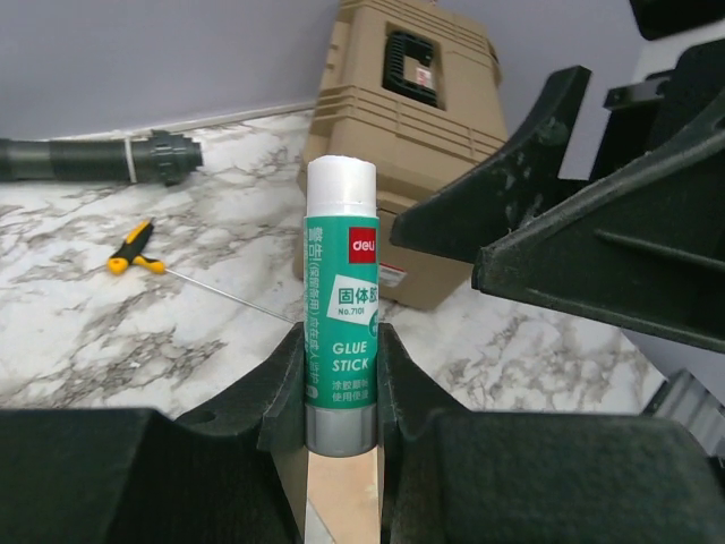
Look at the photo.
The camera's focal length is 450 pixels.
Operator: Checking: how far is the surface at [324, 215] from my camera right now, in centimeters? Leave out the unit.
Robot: 10.8
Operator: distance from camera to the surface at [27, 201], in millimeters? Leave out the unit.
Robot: 500
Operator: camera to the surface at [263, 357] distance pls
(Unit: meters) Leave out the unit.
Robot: 0.493
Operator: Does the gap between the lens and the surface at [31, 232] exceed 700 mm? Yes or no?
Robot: no
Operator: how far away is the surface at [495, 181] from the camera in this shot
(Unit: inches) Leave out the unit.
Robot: 7.9
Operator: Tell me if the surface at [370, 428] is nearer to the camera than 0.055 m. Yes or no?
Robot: no
